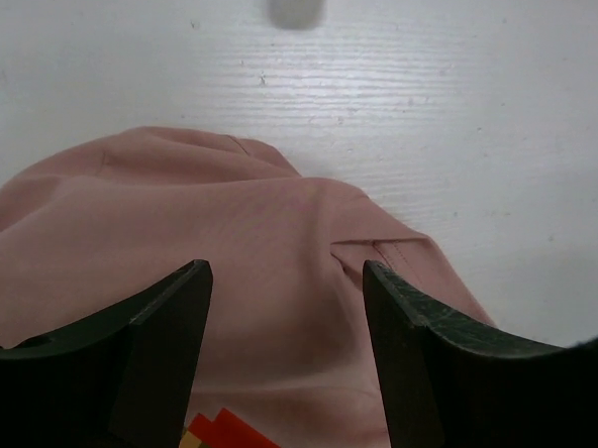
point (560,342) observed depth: 24.4 cm
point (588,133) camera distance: 23.9 cm
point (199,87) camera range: 19.2 cm
